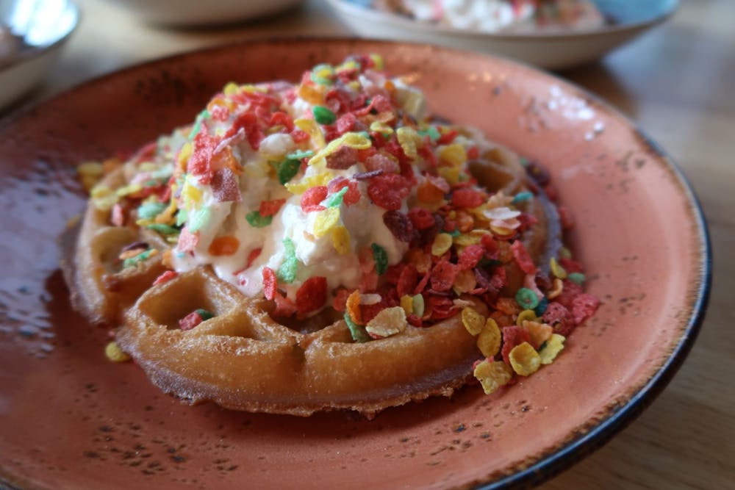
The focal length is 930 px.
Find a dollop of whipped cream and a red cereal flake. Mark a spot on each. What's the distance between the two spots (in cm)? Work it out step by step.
Dollop of whipped cream: at (308, 177), depth ~ 32.5 cm
Red cereal flake: at (388, 191), depth ~ 32.4 cm
Gap in the image plane ~ 2.9 cm
Depth gap = 32.5 - 32.4 = 0.1 cm
Total distance = sqrt(gap in the image plane**2 + depth gap**2) = sqrt(2.9**2 + 0.1**2) = 2.9 cm
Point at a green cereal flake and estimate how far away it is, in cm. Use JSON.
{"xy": [288, 262], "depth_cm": 31.6}
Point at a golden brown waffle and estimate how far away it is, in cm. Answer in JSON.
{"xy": [266, 343], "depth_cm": 30.6}
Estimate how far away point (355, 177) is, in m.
0.320
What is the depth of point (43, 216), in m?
0.375
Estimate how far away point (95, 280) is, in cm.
34.0
